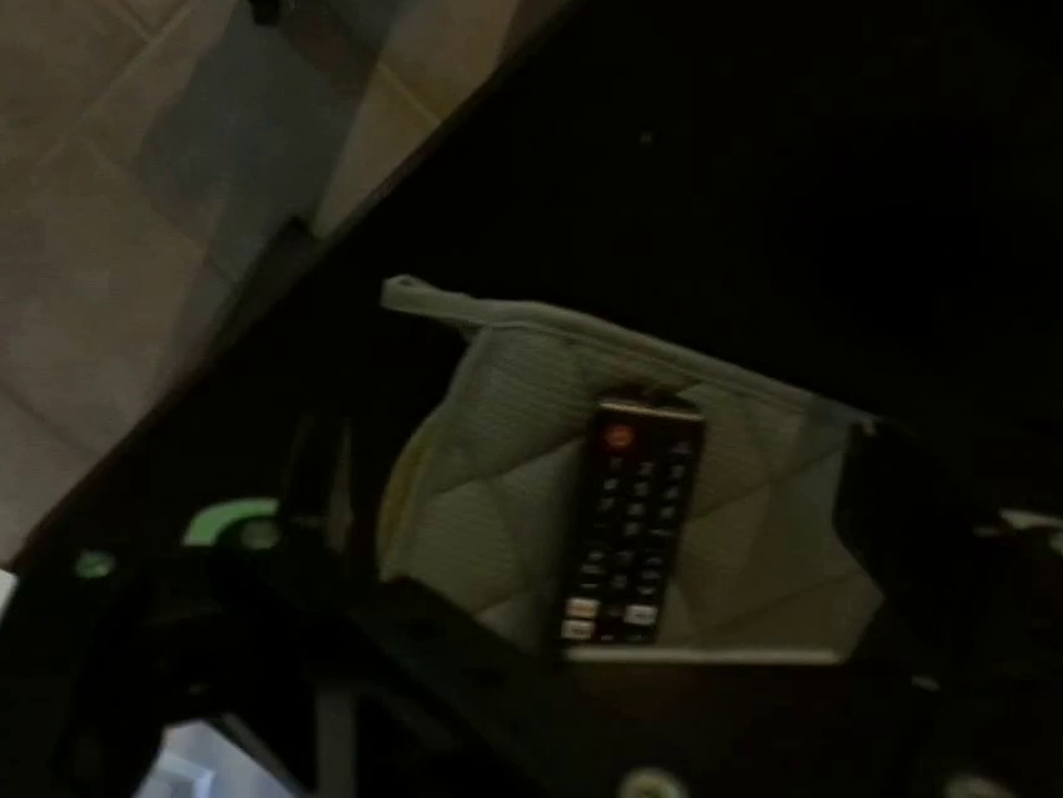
Width of the remote please.
a. 2.6 centimeters
b. 6.8 centimeters
c. 4.2 centimeters
-> c. 4.2 centimeters
Guess the length of the remote.
a. 10.2 centimeters
b. 6.4 centimeters
-> a. 10.2 centimeters
Let me know the depth of the remote.
a. 34.2 centimeters
b. 18.8 centimeters
-> a. 34.2 centimeters
